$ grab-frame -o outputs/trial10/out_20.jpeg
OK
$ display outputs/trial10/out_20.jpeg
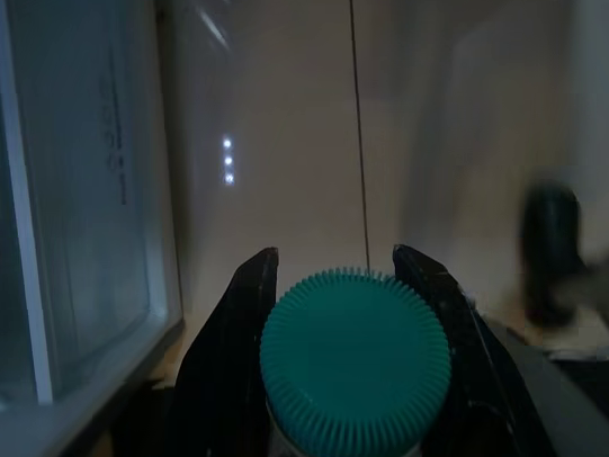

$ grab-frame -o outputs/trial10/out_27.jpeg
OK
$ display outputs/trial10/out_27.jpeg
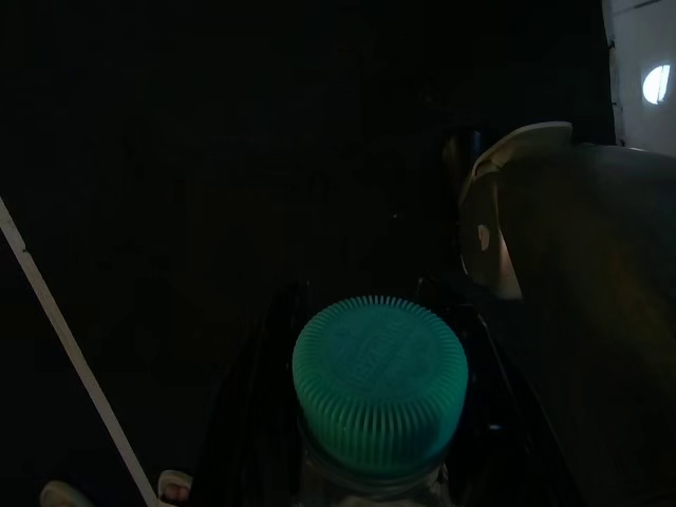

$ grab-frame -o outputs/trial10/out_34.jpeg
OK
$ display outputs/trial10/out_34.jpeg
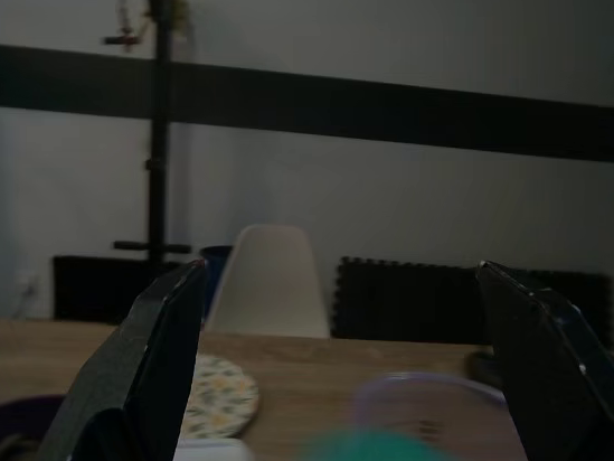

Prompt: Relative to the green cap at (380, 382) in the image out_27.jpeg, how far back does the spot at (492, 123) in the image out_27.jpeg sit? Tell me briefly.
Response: About 51.2 centimetres.

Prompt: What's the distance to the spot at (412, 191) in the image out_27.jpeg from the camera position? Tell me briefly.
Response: I'd say 60.1 centimetres.

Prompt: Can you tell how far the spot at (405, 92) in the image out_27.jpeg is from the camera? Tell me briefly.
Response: About 57.3 centimetres.

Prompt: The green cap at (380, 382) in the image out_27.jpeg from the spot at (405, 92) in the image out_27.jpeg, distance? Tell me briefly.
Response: I'd say 57.0 centimetres.

